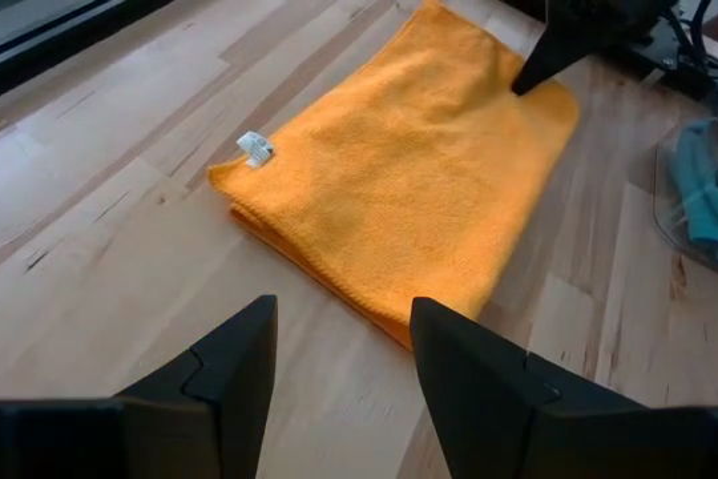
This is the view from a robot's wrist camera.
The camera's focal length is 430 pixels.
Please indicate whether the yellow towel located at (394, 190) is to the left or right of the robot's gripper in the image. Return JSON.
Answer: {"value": "right"}
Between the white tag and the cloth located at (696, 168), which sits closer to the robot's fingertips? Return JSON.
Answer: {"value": "white tag"}
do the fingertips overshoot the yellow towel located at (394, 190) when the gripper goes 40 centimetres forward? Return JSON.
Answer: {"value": true}
